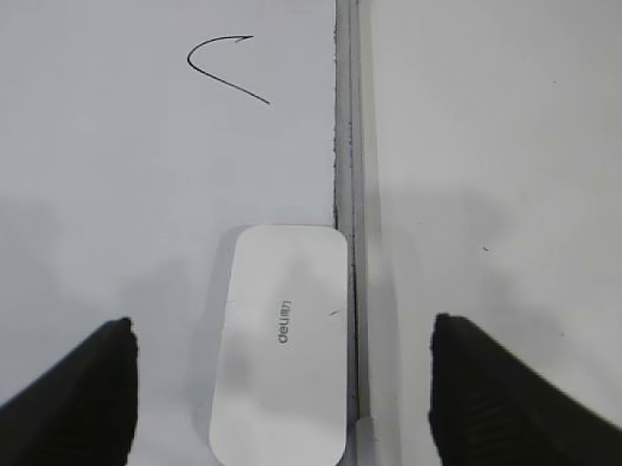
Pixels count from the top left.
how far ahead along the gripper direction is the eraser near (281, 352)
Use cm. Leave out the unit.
13.0

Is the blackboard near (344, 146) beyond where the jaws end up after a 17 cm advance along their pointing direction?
Yes.

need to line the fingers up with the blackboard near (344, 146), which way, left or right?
right

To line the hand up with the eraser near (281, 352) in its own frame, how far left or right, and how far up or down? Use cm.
0.2 right and 9.4 down

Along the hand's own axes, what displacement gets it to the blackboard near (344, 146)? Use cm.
4.9 right, 4.0 down and 28.7 forward

